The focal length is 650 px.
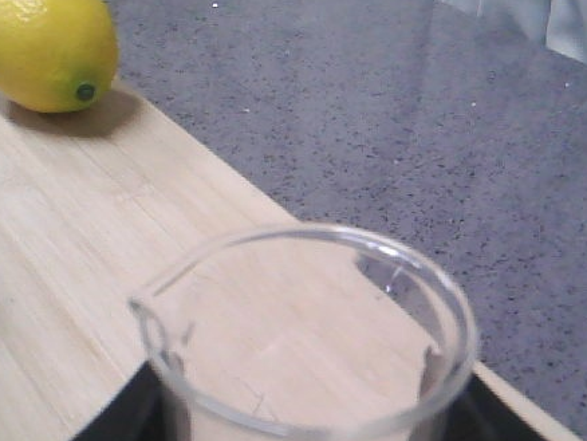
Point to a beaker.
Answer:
(304,377)

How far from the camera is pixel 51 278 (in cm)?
22.7

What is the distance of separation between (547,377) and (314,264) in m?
0.158

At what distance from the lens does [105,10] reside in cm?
30.4

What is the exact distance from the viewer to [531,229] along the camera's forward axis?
312 mm

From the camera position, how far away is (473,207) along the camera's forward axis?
0.323 metres

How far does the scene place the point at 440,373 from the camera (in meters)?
0.106

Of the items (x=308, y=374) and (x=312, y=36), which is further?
(x=312, y=36)

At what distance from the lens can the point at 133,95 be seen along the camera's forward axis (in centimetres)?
34.2

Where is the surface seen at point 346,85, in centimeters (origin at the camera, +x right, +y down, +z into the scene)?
(3.4, -8.7, 42.4)

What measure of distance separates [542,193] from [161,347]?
0.289 meters

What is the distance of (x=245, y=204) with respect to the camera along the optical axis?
27.3cm

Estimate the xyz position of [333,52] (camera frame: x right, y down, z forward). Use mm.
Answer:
(28, -118, 465)

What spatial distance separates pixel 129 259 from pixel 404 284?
0.152m

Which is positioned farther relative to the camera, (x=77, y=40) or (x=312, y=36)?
(x=312, y=36)

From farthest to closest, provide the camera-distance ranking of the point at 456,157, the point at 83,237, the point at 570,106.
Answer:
the point at 570,106 → the point at 456,157 → the point at 83,237

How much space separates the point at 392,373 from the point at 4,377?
0.126 metres

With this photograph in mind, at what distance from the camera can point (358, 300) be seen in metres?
0.115
